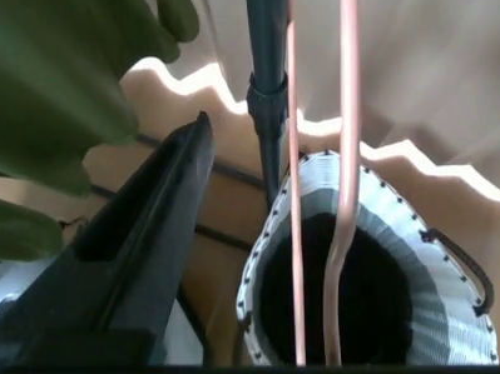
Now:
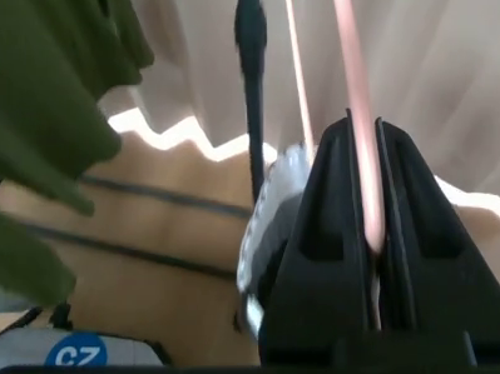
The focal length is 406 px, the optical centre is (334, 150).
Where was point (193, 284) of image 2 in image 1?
[202, 243]
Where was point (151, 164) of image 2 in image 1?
[169, 111]
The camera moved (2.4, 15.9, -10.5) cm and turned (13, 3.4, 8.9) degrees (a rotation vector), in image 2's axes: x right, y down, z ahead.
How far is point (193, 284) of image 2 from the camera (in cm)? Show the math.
In image 1: (202, 243)
Lens distortion: small
Without the rotation = (202, 243) rotated by (-13, -3.4, -8.9) degrees = (187, 375)
Parallax in y = 375 − 284 = 91 px
Pixels from centre = 375 − 150 = 225 px
Depth = (focal length × move down − pixels from centre × move ahead) ÷ parallax = (406 × 15.9 − 225 × (-10.5)) ÷ 91 = (6455.4 − (-2362.5)) ÷ 91 = 8817.9 ÷ 91 = 96.9 cm
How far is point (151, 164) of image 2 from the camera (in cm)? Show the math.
In image 1: (169, 111)
Lens distortion: small
Without the rotation = (169, 111) rotated by (-13, -3.4, -8.9) degrees = (141, 232)
Parallax in y = 232 − 164 = 68 px
Pixels from centre = 232 − 150 = 82 px
Depth = (focal length × move down − pixels from centre × move ahead) ÷ parallax = (406 × 15.9 − 82 × (-10.5)) ÷ 68 = (6455.4 − (-861)) ÷ 68 = 7316.4 ÷ 68 = 107.6 cm
